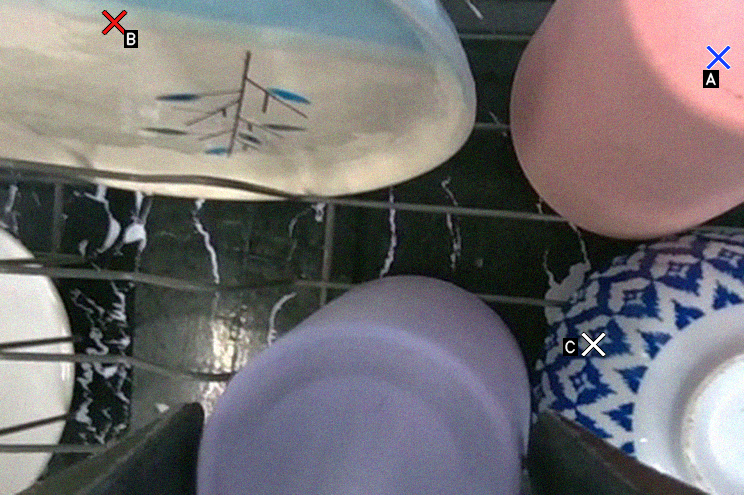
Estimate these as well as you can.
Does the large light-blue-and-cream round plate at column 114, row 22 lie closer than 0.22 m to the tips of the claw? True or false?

true

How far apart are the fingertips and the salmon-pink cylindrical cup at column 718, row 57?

0.094 m

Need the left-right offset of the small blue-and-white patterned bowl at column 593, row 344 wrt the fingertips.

0.071 m right

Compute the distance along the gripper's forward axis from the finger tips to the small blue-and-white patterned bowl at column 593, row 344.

0.053 m

